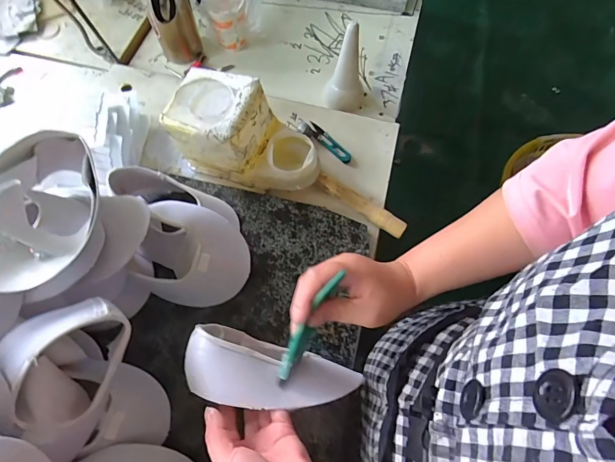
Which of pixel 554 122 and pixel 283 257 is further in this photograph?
pixel 554 122

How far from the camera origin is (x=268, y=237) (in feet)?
1.746

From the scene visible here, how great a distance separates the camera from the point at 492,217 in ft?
1.217

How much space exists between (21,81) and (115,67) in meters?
0.189

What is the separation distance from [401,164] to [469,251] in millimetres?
1173

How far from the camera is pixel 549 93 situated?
1.577m

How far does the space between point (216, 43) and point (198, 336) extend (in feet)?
1.944

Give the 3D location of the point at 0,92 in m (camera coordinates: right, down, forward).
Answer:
(-0.546, -0.246, 0.623)

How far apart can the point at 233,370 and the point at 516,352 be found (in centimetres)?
25.3

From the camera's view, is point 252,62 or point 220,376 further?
point 252,62

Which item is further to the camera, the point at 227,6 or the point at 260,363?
the point at 227,6

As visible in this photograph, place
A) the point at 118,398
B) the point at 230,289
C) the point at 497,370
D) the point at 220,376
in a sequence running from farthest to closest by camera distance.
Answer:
the point at 230,289
the point at 118,398
the point at 220,376
the point at 497,370

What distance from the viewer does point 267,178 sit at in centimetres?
52.9

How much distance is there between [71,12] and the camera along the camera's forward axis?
638mm

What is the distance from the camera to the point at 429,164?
1495 mm

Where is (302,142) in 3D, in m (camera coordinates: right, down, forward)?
(-0.008, -0.131, 0.543)

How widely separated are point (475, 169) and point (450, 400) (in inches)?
54.30

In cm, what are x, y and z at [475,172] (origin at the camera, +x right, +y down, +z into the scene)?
(65.8, -23.2, 148.6)

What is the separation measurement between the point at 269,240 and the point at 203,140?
0.165 metres

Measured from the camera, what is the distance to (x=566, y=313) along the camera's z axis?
0.656 ft

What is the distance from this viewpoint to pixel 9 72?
669mm

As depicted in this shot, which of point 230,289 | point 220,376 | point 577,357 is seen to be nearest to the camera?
point 577,357

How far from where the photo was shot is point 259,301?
1.634 ft
